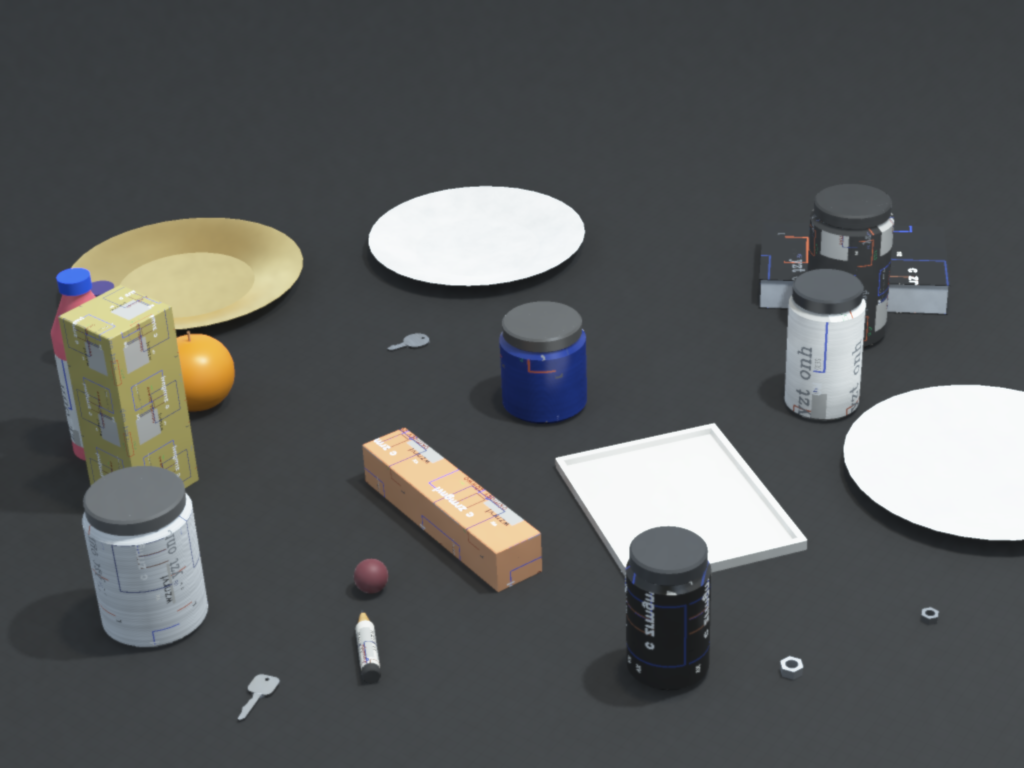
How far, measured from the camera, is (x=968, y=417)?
1755 mm

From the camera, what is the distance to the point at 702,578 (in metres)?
1.410

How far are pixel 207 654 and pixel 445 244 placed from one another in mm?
725

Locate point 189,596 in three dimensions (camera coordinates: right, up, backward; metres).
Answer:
(-0.263, -0.173, -1.517)

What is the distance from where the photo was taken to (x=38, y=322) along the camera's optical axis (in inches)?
78.79

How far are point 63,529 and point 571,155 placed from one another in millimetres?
898

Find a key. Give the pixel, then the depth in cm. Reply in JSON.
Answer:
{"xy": [258, 691], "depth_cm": 146.9}

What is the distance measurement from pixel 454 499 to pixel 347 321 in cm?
41.6

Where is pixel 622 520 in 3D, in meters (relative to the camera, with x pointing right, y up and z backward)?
(0.098, -0.121, -1.645)

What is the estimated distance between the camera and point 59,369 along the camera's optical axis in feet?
5.660

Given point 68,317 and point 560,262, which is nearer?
point 68,317

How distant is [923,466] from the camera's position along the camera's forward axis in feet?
5.565

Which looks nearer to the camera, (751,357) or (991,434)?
(991,434)

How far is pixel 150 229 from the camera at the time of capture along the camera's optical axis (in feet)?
7.018

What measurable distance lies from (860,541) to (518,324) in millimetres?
385

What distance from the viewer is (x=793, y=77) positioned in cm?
249.3

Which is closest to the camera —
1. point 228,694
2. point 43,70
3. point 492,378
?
point 228,694

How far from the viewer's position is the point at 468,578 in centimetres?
158.8

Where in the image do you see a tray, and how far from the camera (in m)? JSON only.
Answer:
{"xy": [681, 495], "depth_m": 1.674}
